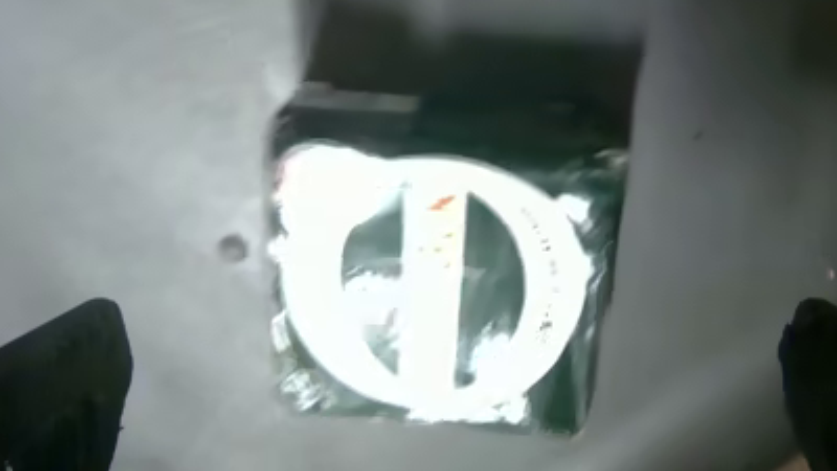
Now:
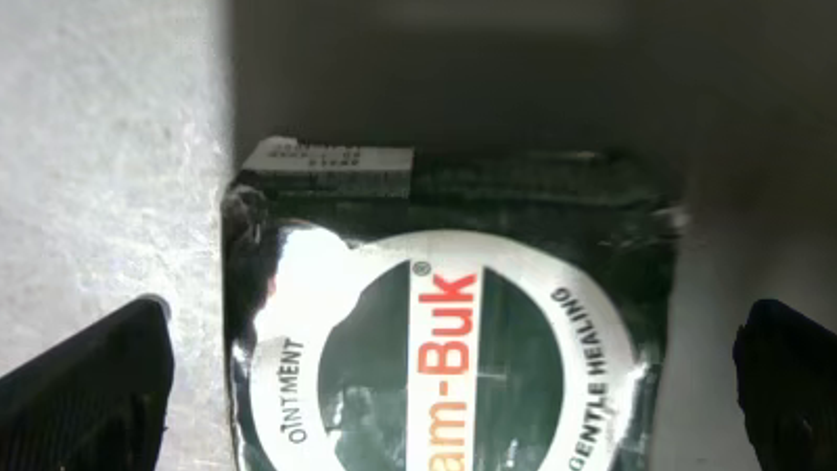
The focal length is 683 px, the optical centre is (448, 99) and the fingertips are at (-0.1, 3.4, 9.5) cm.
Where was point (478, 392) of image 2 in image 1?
[462, 285]
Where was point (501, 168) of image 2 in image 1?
[486, 112]
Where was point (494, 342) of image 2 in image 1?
[475, 247]
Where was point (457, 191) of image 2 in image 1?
[450, 127]
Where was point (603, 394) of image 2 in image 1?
[558, 292]
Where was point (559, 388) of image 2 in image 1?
[522, 286]
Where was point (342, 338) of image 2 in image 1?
[358, 236]
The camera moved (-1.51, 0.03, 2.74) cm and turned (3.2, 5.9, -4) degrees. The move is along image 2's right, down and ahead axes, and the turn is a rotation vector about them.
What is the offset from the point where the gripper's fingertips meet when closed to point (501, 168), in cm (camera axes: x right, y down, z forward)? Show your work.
Same point in image 1: (486, 112)
Lens distortion: small
Without the rotation = (486, 112) rotated by (-3.2, -5.9, 4) degrees = (413, 150)
Disparity in x = 413 - 501 = -88 px
Pixels from centre = 413 - 448 = -35 px
Depth = (focal length * move right - pixels from centre * move ahead) / disparity = (683 * (-1.51) - (-35) * 2.74) / (-88) = (-1031.33 - (-95.9)) / (-88) = -935.43 / (-88) = 10.6 cm
Right of the camera = (x - centre x) * depth / focal length = (501 - 448) * 10.6 / 683 = 0.8 cm
Down from the camera = (y - centre y) * depth / focal length = (168 - 99) * 10.6 / 683 = 1.1 cm
Offset = (right, down, depth) - fingertips = (0.8, 1.1, 10.6) - (-0.1, 3.4, 9.5) = (0.9, -2.3, 1.1) cm
Between the fingers? no
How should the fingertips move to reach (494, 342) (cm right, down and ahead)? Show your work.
Same point in image 1: (475, 247)
Lens distortion: small
Without the rotation = (475, 247) rotated by (-3.2, -5.9, 4) degrees = (393, 287)
Disparity in x = 393 - 494 = -101 px
Pixels from centre = 393 - 448 = -55 px
Depth = (focal length * move right - pixels from centre * move ahead) / disparity = (683 * (-1.51) - (-55) * 2.74) / (-101) = (-1031.33 - (-150.7)) / (-101) = -880.63 / (-101) = 8.7 cm
Right of the camera = (x - centre x) * depth / focal length = (494 - 448) * 8.7 / 683 = 0.6 cm
Down from the camera = (y - centre y) * depth / focal length = (342 - 99) * 8.7 / 683 = 3.1 cm
Offset = (right, down, depth) - fingertips = (0.6, 3.1, 8.7) - (-0.1, 3.4, 9.5) = (0.7, -0.3, -0.8) cm
Between the fingers? yes
